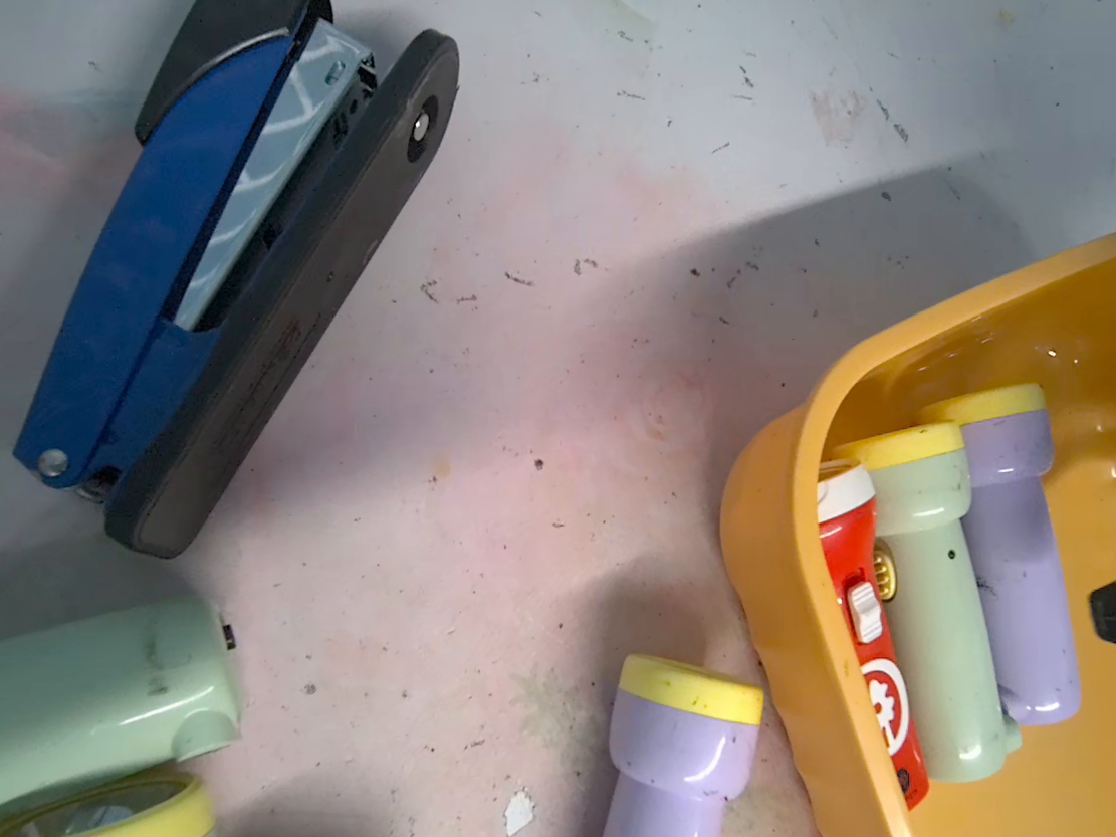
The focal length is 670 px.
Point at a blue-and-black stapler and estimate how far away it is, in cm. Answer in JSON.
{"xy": [283, 160], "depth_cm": 18.4}
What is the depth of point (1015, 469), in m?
0.246
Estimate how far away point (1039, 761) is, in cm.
29.9
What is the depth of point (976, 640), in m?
0.239
